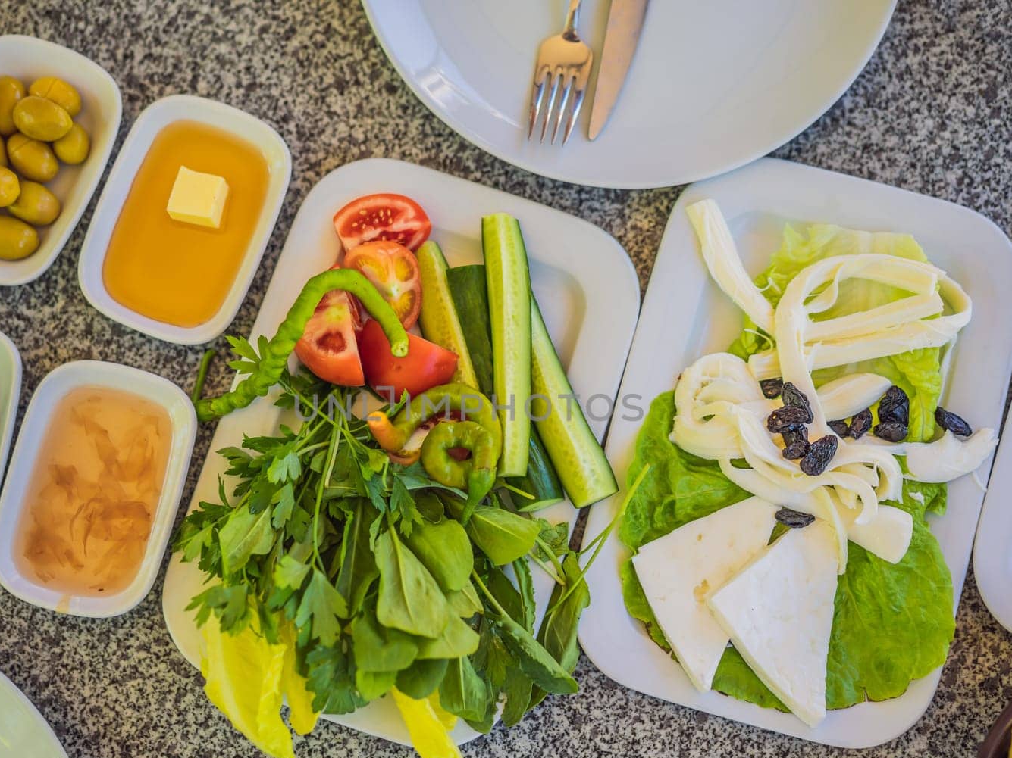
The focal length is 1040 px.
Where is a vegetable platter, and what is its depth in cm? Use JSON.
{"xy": [396, 430], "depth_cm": 45.1}
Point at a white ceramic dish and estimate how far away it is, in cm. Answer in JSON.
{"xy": [716, 323], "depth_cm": 50.1}
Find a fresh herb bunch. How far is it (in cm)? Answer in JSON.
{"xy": [383, 569], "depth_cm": 40.9}
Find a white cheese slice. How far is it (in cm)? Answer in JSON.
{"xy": [787, 616], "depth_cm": 47.9}
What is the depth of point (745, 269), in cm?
50.1
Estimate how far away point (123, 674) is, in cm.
50.0
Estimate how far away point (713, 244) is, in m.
0.485
